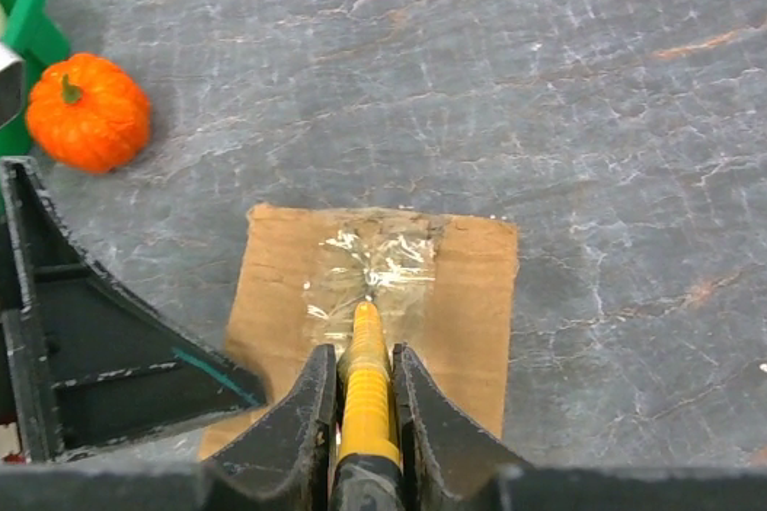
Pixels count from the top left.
- To bring the small orange pumpkin to the cardboard at (x=456, y=325), should the robot move it toward the left or the right side of the image?
- right
- Is the small orange pumpkin supposed to come closer to the camera or go farther from the camera to get to the cardboard at (x=456, y=325)?
- closer
- Does the small orange pumpkin come in wider than 4.5 centimetres?
- yes
- The small orange pumpkin remains still. In the picture, must the cardboard at (x=456, y=325) travel down or up to get to it?
- up
